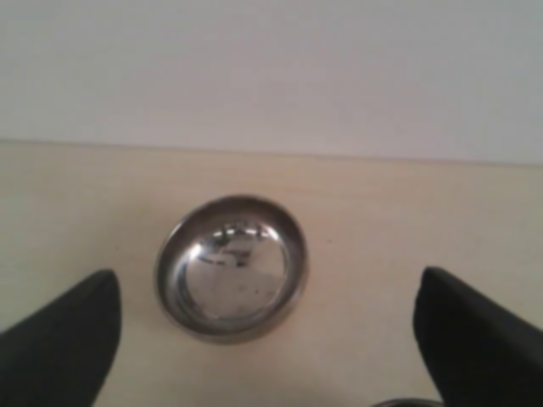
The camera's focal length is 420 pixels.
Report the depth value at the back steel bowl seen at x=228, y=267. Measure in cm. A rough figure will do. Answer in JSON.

{"estimate_cm": 43}

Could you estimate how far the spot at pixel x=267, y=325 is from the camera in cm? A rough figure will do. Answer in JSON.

{"estimate_cm": 36}

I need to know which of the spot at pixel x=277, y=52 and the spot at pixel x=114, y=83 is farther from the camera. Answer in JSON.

{"estimate": "spot at pixel x=114, y=83"}

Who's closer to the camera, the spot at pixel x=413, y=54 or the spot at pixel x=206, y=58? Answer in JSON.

{"estimate": "spot at pixel x=413, y=54"}

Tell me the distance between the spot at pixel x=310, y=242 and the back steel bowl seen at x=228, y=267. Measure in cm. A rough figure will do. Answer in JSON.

{"estimate_cm": 9}

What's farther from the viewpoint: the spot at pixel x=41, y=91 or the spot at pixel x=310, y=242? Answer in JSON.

{"estimate": "spot at pixel x=41, y=91"}

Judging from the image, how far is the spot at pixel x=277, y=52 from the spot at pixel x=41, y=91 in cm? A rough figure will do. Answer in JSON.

{"estimate_cm": 33}

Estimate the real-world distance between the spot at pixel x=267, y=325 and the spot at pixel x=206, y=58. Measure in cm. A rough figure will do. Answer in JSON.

{"estimate_cm": 26}

